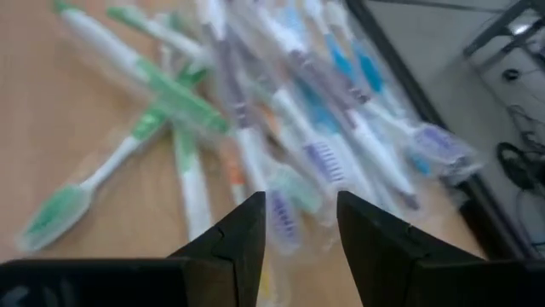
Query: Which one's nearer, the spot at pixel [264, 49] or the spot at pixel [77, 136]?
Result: The spot at pixel [77, 136].
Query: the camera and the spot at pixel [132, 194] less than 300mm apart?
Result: Yes.
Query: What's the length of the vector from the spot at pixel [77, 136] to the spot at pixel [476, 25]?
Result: 3223mm.
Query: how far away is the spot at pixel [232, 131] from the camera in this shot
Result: 161mm.
